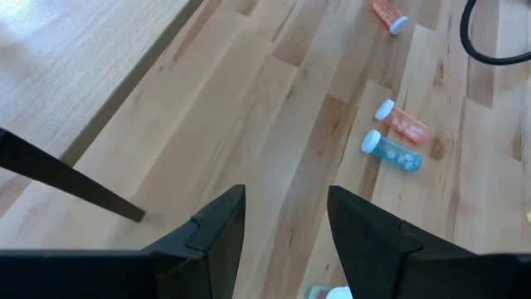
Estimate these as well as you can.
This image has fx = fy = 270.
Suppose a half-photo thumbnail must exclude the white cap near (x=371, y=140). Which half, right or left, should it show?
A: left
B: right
A
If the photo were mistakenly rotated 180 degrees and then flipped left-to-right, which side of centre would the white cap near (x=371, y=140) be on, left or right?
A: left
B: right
B
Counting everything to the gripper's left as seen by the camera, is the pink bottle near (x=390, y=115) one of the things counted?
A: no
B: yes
A
